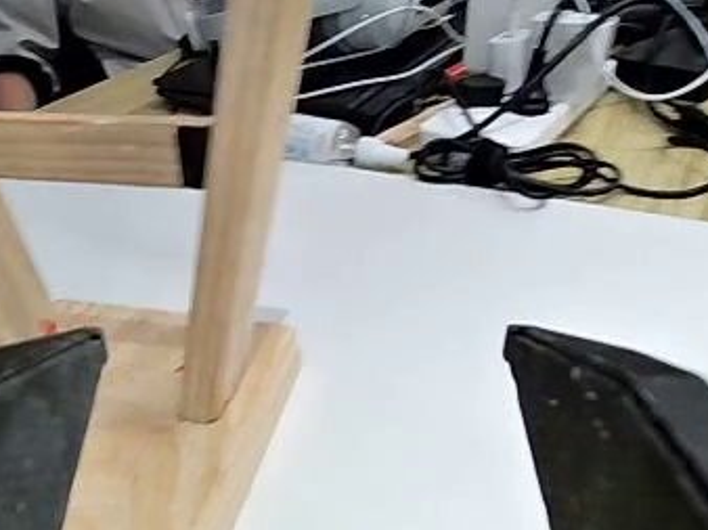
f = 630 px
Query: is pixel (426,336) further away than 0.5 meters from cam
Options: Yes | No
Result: No
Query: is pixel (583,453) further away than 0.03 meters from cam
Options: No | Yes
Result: Yes
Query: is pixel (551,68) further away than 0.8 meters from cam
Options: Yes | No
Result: No
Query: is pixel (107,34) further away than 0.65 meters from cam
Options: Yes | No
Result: Yes
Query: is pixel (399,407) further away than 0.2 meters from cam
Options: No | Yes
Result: Yes
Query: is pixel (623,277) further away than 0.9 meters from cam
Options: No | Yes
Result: No
